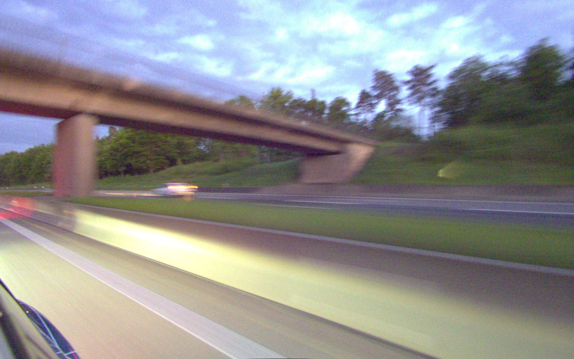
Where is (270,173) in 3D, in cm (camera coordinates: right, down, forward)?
(-178, -72, 4320)

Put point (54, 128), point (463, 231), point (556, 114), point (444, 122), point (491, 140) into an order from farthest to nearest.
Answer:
point (444, 122) → point (556, 114) → point (491, 140) → point (54, 128) → point (463, 231)

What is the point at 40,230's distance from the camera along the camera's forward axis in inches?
367

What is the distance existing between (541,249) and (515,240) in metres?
0.21

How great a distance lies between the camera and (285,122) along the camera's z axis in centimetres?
2337

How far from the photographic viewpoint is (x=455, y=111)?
63789 mm

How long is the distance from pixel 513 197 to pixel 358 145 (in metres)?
15.4

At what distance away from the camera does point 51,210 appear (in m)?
11.4

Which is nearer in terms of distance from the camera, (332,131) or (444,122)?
(332,131)

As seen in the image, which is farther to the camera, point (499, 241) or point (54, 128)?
point (54, 128)

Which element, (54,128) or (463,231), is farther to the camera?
(54,128)

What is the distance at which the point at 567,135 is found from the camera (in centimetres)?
2463

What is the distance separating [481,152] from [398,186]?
320 inches

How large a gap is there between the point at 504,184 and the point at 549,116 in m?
16.9

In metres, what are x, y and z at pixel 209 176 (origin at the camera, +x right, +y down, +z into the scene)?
(-13.10, -0.35, 53.57)

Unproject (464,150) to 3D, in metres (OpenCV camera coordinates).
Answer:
(17.13, -2.60, 28.15)

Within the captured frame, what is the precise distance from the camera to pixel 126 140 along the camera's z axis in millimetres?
71635

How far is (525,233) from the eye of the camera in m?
2.93

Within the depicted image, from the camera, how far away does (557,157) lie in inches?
928

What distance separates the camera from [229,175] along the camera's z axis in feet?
161

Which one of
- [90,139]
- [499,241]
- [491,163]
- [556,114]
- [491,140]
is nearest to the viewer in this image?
[499,241]

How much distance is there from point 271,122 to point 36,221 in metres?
14.9

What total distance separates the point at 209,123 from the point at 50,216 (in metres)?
10.5
